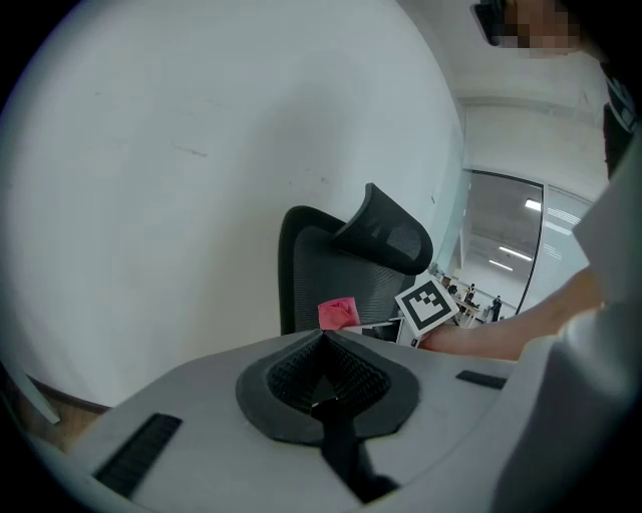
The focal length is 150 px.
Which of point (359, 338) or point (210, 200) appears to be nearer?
point (359, 338)

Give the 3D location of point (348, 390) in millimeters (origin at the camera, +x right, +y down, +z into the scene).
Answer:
(16, 83, 73)

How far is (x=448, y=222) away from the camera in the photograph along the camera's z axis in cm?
90.9

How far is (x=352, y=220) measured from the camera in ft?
0.841

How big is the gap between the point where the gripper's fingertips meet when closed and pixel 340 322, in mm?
162

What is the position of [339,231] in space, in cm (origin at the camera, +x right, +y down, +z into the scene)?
(3.1, -4.1, 26.5)

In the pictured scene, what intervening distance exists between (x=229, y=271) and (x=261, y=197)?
164 millimetres

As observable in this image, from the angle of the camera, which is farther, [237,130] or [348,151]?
[348,151]

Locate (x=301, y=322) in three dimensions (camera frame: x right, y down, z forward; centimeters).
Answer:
(-4.4, 14.5, 30.7)

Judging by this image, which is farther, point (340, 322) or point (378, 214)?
point (378, 214)

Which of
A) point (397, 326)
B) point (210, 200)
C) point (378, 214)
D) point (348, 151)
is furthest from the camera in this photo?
point (348, 151)

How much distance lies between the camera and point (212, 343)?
27.6 centimetres

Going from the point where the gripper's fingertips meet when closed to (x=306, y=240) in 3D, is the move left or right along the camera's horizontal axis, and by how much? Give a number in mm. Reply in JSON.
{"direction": "left", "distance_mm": 41}

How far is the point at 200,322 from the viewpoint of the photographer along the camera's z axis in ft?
0.854

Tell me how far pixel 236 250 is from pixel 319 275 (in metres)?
0.183

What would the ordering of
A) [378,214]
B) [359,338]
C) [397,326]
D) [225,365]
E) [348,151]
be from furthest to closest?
[348,151]
[378,214]
[397,326]
[359,338]
[225,365]

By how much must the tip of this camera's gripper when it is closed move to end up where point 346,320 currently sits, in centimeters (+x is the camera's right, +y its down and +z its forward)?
(3.6, 6.4, 14.8)

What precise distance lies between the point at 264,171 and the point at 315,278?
0.812 feet

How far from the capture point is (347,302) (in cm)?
27.1

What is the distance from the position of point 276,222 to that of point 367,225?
192mm

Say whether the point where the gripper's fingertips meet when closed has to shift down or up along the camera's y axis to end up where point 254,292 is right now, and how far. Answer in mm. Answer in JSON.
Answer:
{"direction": "down", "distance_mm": 31}

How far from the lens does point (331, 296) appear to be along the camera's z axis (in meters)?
0.346

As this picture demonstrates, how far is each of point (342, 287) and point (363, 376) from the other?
0.297 metres

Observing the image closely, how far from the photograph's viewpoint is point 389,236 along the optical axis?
36.7cm

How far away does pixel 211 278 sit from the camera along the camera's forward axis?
26.3 cm

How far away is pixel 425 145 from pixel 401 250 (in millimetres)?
681

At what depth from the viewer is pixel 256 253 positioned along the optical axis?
30.8 centimetres
